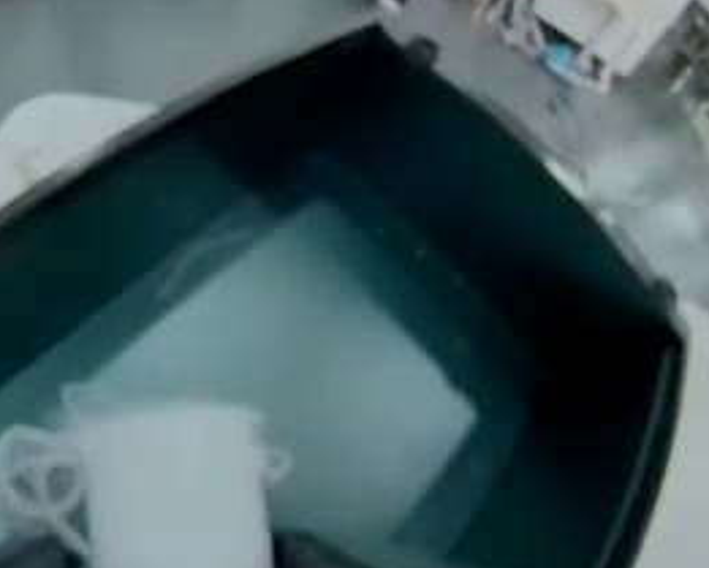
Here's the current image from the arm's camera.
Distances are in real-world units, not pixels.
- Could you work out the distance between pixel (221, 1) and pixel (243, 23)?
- About 19.7 centimetres.
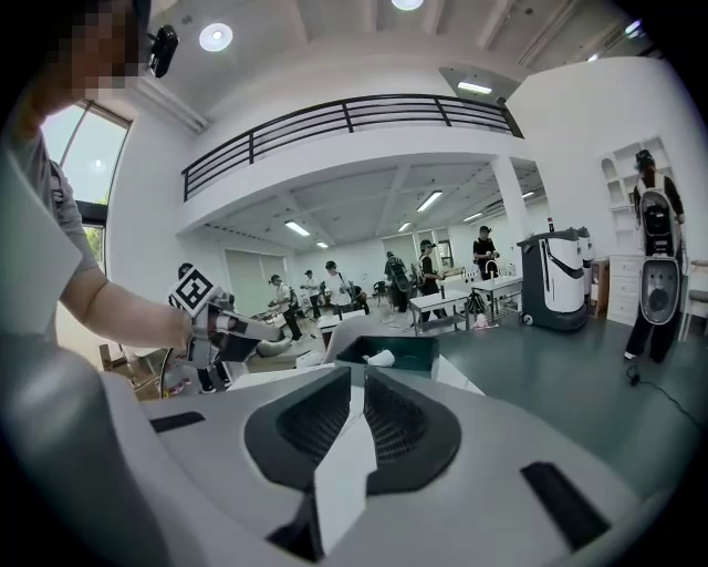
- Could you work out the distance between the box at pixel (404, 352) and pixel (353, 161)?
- About 212.5 centimetres.
